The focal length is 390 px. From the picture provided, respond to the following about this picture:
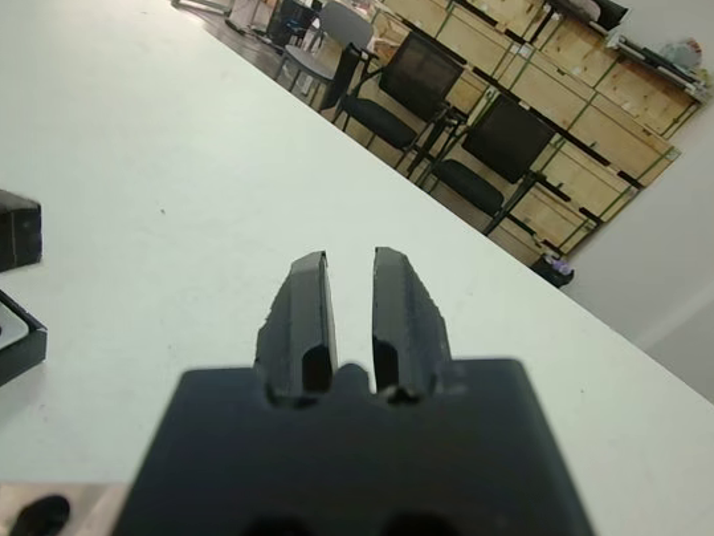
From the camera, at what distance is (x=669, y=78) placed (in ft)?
8.050

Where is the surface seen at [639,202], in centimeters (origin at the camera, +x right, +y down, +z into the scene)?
(188.0, -43.7, 260.5)

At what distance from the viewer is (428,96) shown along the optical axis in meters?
2.689

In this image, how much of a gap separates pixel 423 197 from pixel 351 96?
6.900ft

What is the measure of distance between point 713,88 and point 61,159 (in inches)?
134.51

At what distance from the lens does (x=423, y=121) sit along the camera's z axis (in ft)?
8.862

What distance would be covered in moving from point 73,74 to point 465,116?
2.834 m

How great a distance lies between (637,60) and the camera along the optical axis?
2.483 m

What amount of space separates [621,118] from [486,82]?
915 mm

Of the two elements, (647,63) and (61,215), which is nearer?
(61,215)

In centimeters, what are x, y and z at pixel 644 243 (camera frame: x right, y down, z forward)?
(192.7, -16.4, 261.5)

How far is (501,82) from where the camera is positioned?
2.784 meters

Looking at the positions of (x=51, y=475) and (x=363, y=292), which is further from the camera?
(x=363, y=292)

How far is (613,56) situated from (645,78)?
249mm

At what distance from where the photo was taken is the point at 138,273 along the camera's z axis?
0.231 m

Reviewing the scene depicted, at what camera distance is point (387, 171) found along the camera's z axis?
0.601 m

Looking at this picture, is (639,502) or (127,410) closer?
(127,410)

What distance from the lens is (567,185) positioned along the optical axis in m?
2.714

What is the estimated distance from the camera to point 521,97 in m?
2.754

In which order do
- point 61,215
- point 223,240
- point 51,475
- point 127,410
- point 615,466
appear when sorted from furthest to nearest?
point 615,466
point 223,240
point 61,215
point 127,410
point 51,475

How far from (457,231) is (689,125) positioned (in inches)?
111.86

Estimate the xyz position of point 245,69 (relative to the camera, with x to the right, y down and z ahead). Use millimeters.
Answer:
(-175, -312, 626)

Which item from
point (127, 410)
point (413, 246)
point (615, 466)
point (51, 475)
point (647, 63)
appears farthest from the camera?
point (647, 63)
